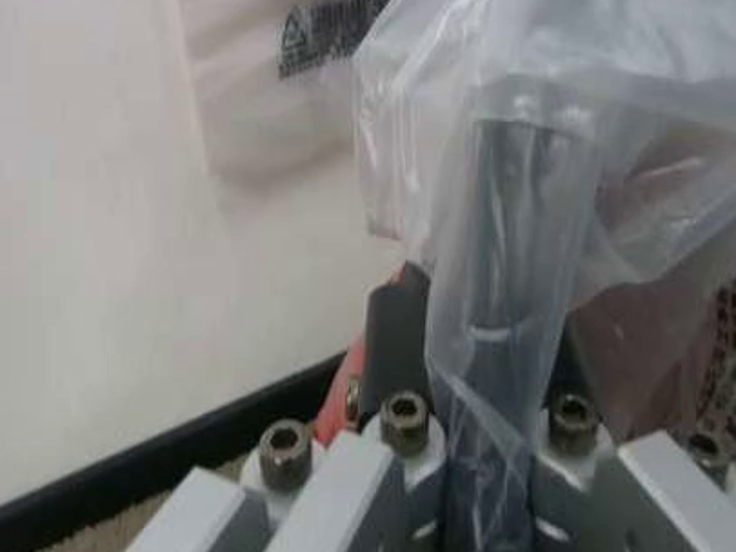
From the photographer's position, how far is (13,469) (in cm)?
51.5

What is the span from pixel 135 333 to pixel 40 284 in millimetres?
77

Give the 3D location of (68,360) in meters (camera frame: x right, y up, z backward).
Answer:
(-0.243, -0.051, -0.494)

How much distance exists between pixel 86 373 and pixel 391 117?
46.4cm

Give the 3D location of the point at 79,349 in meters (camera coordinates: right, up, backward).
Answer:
(-0.234, -0.045, -0.494)

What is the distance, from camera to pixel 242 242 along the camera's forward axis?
20.22 inches

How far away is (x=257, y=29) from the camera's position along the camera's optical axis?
1.395ft

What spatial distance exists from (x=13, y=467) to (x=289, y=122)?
32.2 cm

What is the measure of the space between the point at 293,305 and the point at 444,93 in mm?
462

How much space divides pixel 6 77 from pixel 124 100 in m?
0.071

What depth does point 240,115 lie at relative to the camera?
17.56 inches

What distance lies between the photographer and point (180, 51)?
43.3cm

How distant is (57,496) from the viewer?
536 millimetres

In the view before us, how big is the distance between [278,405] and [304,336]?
0.059 meters

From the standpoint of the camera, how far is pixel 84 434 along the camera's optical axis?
52.7cm

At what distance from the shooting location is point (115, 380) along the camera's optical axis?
1.700 feet

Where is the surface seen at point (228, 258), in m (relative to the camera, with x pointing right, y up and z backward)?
(-0.118, 0.011, -0.513)

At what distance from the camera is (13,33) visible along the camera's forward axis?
0.392 m
